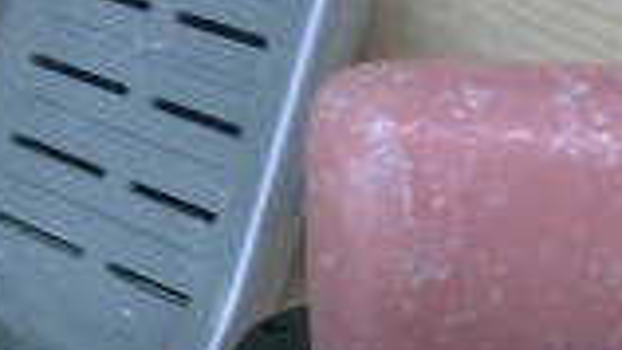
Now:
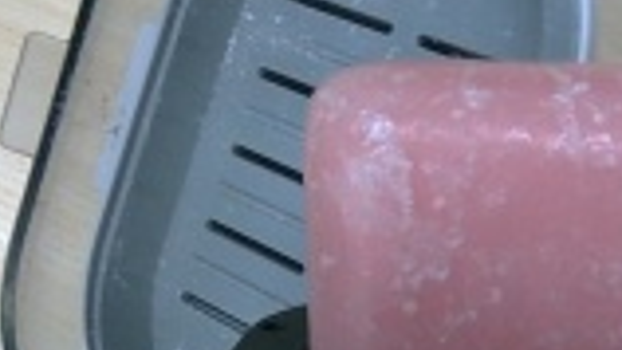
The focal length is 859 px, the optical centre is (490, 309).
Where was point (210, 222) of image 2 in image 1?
[15, 135]
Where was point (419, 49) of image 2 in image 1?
out of view
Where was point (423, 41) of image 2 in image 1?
out of view
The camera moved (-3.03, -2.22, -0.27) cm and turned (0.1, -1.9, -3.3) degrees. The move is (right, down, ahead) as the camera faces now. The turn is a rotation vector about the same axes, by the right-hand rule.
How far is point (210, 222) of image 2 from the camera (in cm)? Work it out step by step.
Match in image 1: (15, 135)
Lens distortion: small
Corrected for the turn = (15, 135) rotated by (-0.1, 1.9, 3.3) degrees = (62, 114)
Parallax in x = 62 - 210 = -148 px
Pixels from centre = 62 - 490 = -428 px
Depth = (focal length · move right - pixels from centre · move ahead) / parallax = (859 · (-3.03) - (-428) · (-0.27)) / (-148) = (-2602.77 - 115.56) / (-148) = -2718.33 / (-148) = 18.4 cm
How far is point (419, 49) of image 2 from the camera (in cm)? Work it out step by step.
Match in image 1: out of view, so can't triangulate
Depth by eye ≈ 16.2 cm
